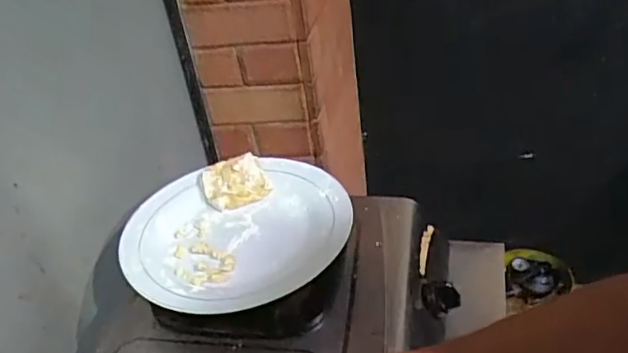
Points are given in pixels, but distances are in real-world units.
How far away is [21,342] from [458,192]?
45.97 inches

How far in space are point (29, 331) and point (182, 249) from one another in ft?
0.573

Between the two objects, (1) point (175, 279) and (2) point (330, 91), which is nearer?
(1) point (175, 279)

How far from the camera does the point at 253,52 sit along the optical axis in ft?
2.998

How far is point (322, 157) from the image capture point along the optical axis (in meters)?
1.030

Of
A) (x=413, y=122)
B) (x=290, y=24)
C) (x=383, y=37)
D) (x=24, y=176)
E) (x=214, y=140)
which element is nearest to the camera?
(x=24, y=176)

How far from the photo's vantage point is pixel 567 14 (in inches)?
45.12

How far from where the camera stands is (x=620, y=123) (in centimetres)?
138.2

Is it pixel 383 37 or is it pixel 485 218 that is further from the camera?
pixel 485 218

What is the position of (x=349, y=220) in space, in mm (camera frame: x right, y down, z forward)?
(39, 50, 668)

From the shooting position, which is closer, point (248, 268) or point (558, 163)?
point (248, 268)

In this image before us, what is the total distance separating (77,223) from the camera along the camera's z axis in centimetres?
70.5

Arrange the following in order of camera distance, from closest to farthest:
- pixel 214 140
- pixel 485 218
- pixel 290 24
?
pixel 290 24
pixel 214 140
pixel 485 218

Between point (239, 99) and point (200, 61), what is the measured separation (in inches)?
3.35

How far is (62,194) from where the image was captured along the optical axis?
0.677 metres

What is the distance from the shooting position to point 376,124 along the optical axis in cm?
137.9

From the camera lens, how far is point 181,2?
0.877 metres

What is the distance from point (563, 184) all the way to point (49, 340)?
1297mm

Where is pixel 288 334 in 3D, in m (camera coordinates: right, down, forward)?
(-0.026, 0.162, 0.609)

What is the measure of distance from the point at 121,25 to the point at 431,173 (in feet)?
3.040

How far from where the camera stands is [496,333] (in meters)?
0.329

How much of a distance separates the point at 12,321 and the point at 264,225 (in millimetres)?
277

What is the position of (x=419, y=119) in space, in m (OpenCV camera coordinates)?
(0.241, -0.131, 1.350)
